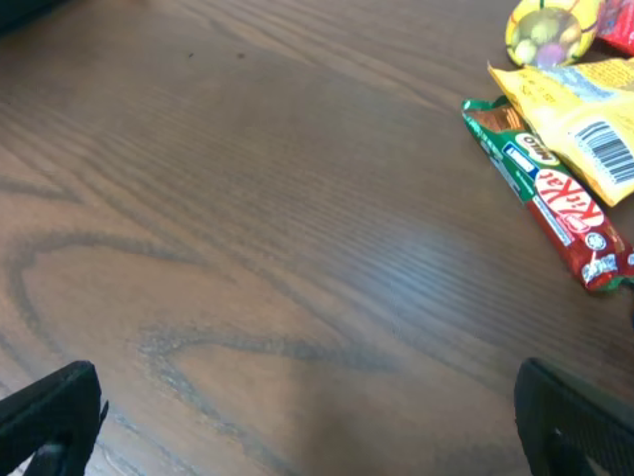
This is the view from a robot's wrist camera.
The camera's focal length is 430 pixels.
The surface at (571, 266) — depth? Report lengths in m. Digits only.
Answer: 0.223
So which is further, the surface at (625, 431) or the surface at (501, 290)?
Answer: surface at (501, 290)
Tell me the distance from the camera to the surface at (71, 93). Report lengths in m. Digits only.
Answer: 0.288
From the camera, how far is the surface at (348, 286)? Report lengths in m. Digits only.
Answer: 0.217
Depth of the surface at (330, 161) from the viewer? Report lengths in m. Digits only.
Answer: 0.263
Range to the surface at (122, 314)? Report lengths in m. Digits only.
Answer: 0.204
